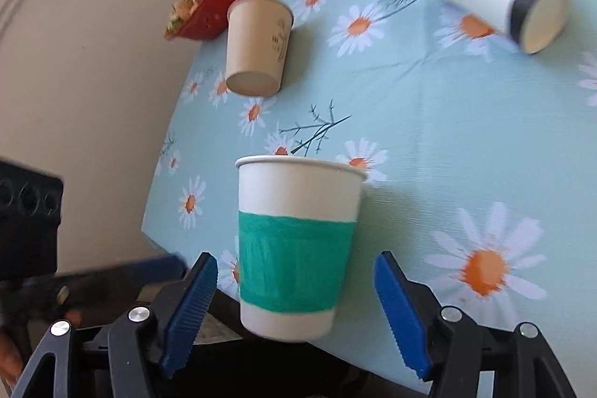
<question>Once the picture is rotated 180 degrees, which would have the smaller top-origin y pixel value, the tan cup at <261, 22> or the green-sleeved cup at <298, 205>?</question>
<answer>The green-sleeved cup.</answer>
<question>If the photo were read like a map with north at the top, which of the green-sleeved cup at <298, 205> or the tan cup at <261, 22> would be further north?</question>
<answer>The tan cup.</answer>
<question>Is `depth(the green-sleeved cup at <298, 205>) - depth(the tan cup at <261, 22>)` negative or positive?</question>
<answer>Negative.</answer>
